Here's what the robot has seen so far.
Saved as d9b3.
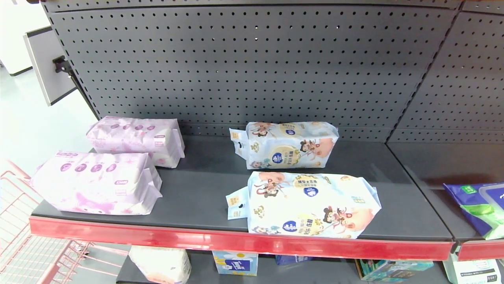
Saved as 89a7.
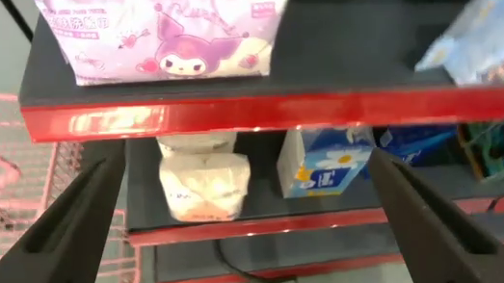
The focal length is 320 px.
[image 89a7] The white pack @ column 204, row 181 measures 15 centimetres across.
